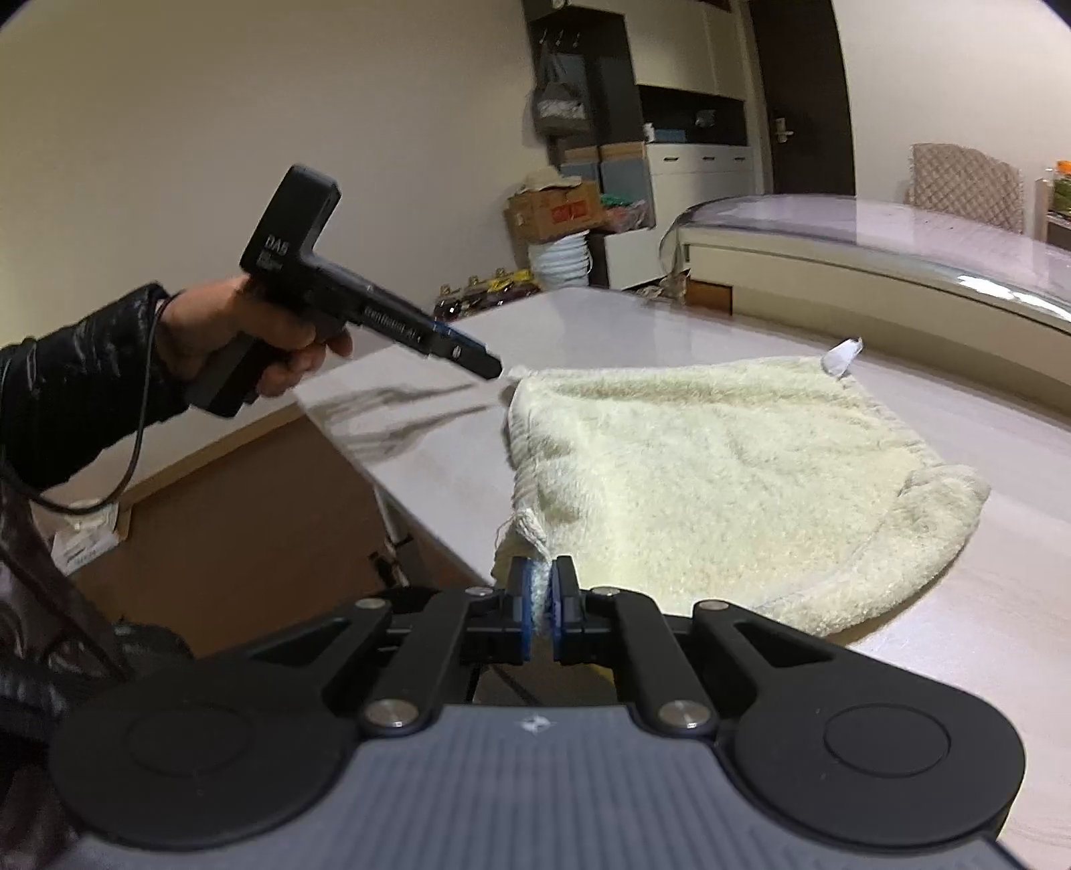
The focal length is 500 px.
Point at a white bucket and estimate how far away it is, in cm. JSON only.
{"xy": [559, 264], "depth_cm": 232.9}
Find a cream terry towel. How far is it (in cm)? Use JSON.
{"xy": [760, 484], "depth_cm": 23.1}
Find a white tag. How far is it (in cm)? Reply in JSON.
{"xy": [835, 361], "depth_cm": 34.2}
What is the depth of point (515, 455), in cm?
30.3
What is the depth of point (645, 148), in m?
2.333
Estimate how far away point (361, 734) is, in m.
0.051
